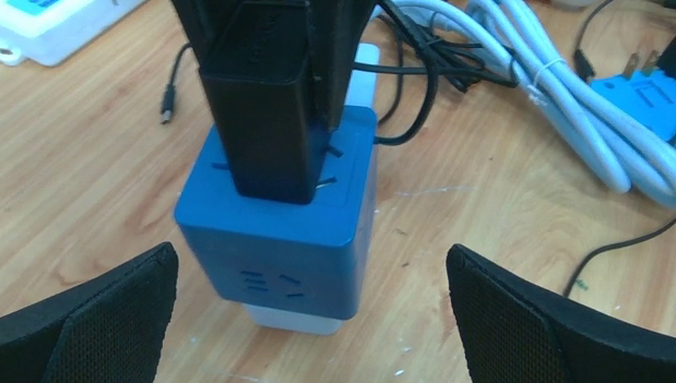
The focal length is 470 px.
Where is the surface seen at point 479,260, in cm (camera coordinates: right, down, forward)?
(3.8, 1.8, 12.9)

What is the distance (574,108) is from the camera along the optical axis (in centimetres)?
25.3

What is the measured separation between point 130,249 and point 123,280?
13.9cm

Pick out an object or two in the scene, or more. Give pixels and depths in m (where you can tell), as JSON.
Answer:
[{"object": "blue socket", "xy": [277, 242], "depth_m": 0.137}, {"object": "bundled white cable", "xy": [552, 90]}, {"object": "black plug", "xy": [261, 102], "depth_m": 0.114}]

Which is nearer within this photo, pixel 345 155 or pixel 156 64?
pixel 345 155

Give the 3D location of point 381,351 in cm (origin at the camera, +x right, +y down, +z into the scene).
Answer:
(1.9, 7.0, 20.8)

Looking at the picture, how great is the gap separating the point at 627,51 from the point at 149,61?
32.9 cm

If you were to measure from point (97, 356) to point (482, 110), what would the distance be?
0.259 metres

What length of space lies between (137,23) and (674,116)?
355 millimetres

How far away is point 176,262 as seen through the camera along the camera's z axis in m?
0.148

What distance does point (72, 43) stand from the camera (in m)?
0.314

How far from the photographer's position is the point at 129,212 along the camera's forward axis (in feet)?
0.808

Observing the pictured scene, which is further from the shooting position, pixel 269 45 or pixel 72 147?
pixel 72 147

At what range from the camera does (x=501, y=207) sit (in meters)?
0.254

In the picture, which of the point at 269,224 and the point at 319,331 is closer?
the point at 269,224

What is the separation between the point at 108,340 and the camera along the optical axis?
0.097m

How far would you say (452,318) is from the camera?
218mm

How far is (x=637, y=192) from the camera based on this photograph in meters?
0.262
